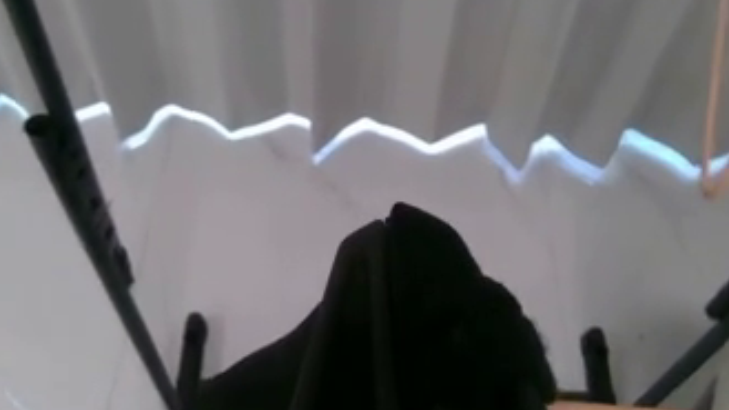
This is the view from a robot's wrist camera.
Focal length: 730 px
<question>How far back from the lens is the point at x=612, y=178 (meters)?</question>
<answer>1.5 metres</answer>
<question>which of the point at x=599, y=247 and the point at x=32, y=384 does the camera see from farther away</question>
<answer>The point at x=599, y=247</answer>
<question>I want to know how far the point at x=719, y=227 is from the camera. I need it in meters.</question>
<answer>1.5 metres</answer>
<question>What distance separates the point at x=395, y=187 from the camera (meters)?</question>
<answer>1.5 metres</answer>
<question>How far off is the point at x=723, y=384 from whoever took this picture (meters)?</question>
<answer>0.9 metres</answer>
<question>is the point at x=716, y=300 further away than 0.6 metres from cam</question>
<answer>Yes</answer>
